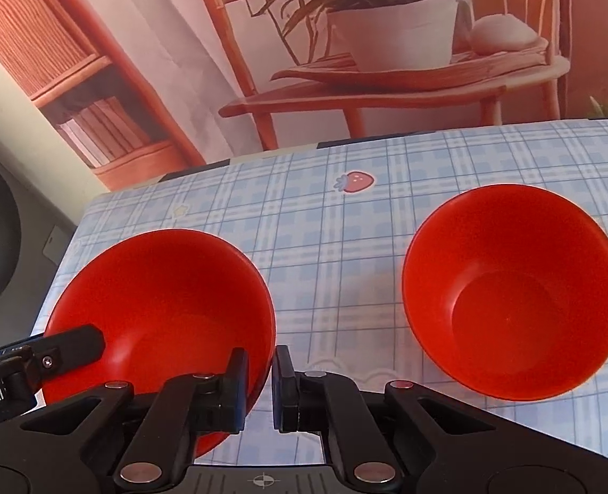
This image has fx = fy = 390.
the medium bowl at (514, 291) range from camera	21.4 cm
the spot at pixel (529, 488) camera range	4.7 cm
farther of the spot at pixel (333, 69) and the spot at pixel (558, 134)	the spot at pixel (333, 69)
estimated depth of the spot at pixel (172, 388)	8.4 cm
less depth (the spot at pixel (110, 87) vs the spot at pixel (486, 364))	the spot at pixel (486, 364)
camera depth of the spot at pixel (52, 85)	46.4 cm
